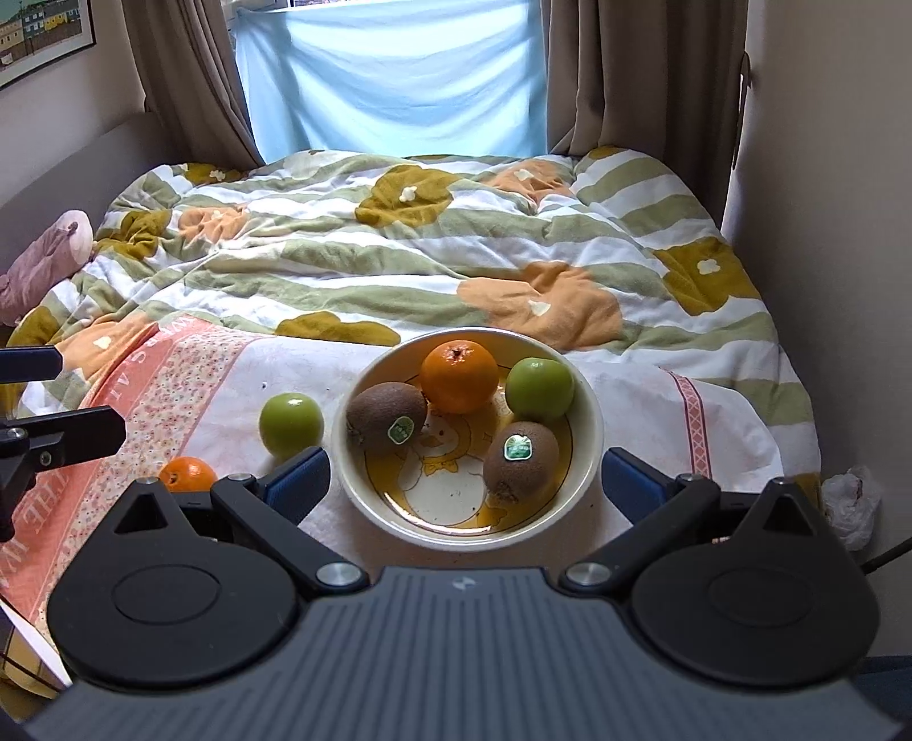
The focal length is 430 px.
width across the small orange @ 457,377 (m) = 0.060
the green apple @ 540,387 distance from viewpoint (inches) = 12.2
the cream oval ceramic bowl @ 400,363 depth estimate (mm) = 371
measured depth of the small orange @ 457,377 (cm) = 32.3
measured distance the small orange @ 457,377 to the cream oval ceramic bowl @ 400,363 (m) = 0.070
